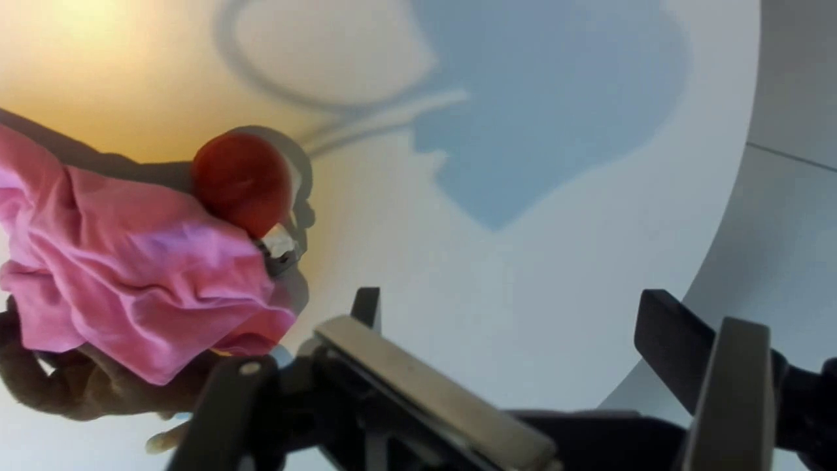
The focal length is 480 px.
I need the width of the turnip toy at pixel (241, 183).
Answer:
Approximately 7.8 cm.
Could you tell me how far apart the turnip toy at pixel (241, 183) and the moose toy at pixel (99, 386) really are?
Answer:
Around 21.4 cm, point to point.
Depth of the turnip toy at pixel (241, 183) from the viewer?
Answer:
That's 34.2 cm.
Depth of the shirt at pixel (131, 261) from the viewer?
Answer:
About 34.6 cm.
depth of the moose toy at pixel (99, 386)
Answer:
Approximately 39.1 cm.
